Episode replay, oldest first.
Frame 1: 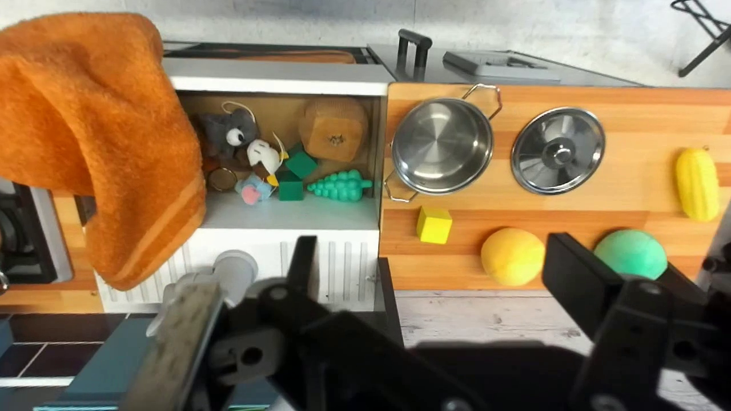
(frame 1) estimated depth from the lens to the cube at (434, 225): 17.2 inches
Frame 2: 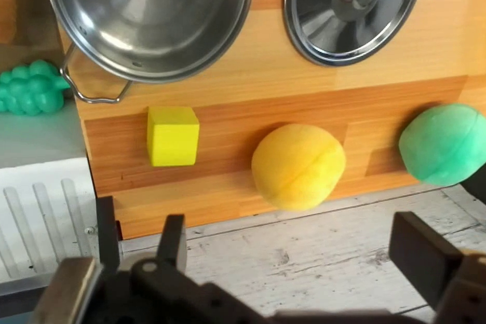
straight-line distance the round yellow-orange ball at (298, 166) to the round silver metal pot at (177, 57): 3.9 inches
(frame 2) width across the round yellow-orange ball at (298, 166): 2.4 inches
